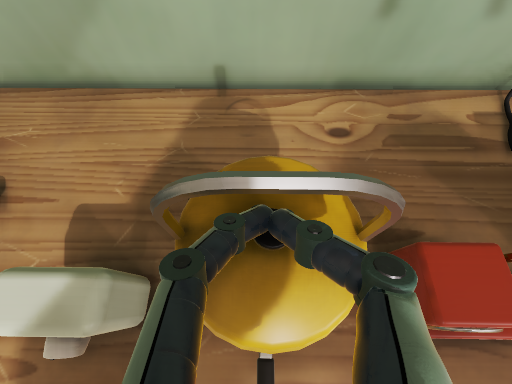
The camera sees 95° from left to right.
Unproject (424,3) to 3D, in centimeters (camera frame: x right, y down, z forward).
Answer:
(20.4, -22.9, 28.4)

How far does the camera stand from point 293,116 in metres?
0.369

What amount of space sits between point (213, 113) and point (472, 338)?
0.412 meters

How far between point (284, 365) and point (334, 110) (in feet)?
1.142

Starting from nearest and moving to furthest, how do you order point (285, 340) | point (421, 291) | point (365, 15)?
point (285, 340), point (421, 291), point (365, 15)

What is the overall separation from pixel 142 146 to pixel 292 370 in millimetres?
338

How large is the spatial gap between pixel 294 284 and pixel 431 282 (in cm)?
15.7

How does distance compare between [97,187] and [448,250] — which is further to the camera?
[97,187]

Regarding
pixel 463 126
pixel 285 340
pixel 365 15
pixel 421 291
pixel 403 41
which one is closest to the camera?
pixel 285 340

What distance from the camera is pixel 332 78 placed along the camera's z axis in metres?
0.381

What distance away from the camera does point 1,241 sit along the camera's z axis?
288 millimetres

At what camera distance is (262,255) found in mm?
101

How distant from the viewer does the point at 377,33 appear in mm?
316

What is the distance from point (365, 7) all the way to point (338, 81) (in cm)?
10.7

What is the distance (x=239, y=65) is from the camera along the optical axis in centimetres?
36.2

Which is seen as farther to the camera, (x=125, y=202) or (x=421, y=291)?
(x=125, y=202)

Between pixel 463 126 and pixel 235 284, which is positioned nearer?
pixel 235 284

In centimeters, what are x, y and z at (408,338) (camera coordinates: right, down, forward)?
(2.7, 2.6, 4.2)

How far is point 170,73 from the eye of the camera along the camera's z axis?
0.376 meters

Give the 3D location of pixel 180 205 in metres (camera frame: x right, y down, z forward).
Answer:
(-0.099, 0.018, 0.307)

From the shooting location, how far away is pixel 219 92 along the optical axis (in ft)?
1.286

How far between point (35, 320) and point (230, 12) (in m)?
0.366

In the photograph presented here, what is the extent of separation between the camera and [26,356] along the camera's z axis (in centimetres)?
23.8
